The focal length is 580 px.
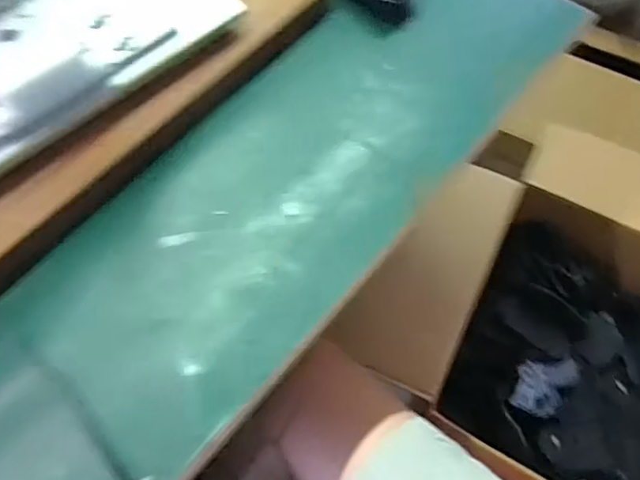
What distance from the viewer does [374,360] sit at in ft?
2.304

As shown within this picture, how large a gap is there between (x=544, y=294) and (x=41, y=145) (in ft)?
2.235

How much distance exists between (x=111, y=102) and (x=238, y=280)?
0.526 ft

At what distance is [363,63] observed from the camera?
0.494 meters

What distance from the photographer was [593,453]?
771 mm

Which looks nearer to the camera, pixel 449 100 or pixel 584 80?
pixel 449 100

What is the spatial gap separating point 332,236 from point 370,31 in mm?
196

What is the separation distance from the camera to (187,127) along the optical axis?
464mm

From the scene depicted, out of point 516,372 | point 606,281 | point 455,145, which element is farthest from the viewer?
point 606,281

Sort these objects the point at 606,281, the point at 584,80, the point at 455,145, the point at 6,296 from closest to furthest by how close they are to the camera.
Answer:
the point at 6,296 < the point at 455,145 < the point at 606,281 < the point at 584,80

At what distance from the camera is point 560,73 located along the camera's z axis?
1.090 m

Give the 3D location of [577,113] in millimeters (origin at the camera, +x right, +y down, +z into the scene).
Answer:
(509, -250, 1115)

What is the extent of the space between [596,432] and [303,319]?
0.586 metres

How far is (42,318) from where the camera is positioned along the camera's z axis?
39.7cm

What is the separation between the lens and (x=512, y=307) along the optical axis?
32.00 inches

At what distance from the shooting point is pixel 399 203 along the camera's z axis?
1.445ft

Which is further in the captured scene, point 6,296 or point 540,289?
point 540,289

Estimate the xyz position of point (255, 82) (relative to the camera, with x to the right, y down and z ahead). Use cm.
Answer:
(-5.4, -13.2, 48.5)

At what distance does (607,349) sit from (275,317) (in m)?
0.630

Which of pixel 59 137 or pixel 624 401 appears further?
pixel 624 401

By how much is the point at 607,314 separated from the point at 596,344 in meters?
0.049

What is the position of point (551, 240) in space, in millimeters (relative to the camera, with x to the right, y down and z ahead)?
(349, 0, 863)

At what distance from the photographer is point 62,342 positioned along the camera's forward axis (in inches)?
15.57
